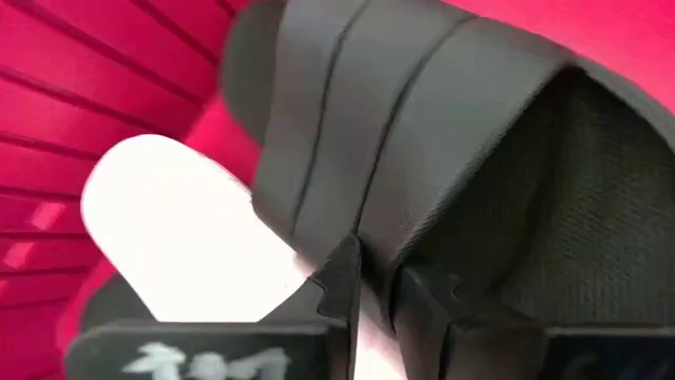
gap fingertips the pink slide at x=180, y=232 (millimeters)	107
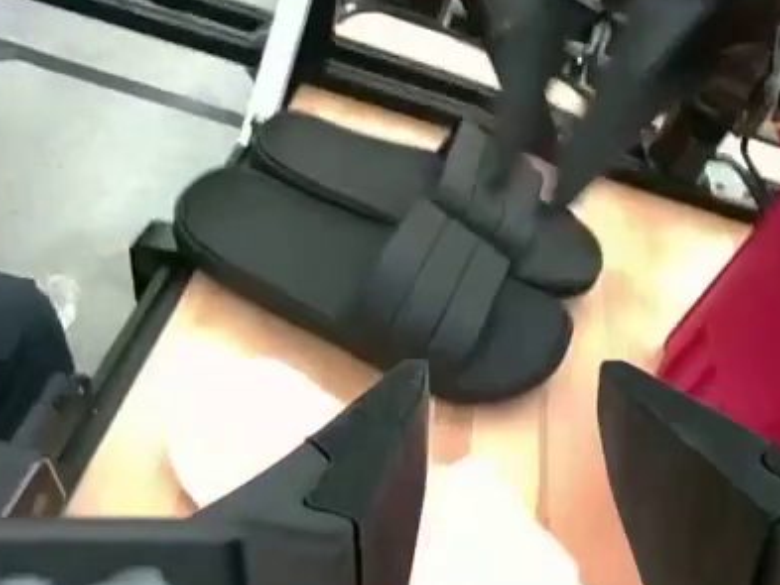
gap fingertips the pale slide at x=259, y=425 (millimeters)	254
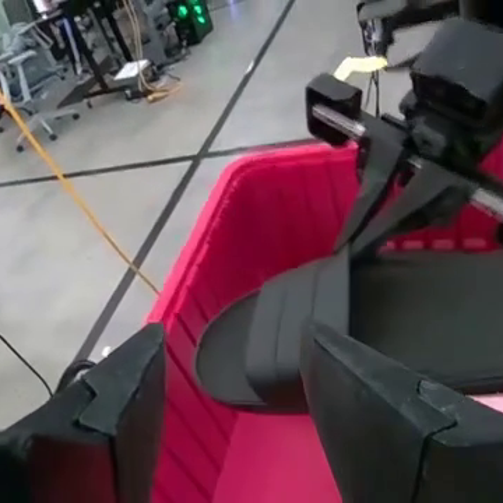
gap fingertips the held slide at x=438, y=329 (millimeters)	192
